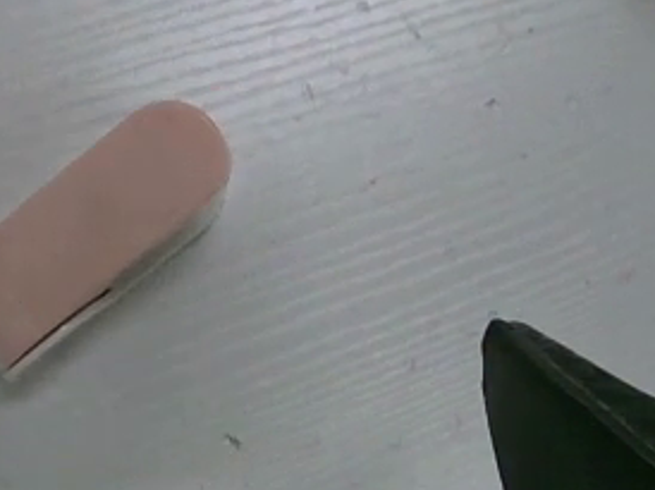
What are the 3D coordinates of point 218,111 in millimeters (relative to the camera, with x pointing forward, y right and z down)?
(215, -25, -31)

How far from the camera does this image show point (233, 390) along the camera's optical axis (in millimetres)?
210

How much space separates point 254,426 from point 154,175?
67mm

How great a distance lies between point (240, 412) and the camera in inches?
8.27

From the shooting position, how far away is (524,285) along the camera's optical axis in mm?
226

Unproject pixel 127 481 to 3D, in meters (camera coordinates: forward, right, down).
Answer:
(0.204, -0.044, 0.052)

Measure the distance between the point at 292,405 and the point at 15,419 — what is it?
61mm

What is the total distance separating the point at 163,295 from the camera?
0.684ft

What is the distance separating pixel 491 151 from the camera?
22.8cm

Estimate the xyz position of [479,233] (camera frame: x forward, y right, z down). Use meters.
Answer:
(0.225, 0.036, -0.003)

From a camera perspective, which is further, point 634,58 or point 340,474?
point 634,58

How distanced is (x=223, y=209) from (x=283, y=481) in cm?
6.3

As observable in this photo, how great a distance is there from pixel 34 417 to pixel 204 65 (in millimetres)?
88

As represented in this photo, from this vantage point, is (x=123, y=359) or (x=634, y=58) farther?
(x=634, y=58)

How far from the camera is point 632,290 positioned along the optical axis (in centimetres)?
23.2

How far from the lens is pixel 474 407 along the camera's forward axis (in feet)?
0.726

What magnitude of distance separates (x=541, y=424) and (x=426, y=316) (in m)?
0.099

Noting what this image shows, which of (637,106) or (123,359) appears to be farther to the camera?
(637,106)

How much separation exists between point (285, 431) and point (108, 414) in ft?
0.131

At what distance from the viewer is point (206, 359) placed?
210mm

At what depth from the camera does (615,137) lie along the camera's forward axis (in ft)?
0.769
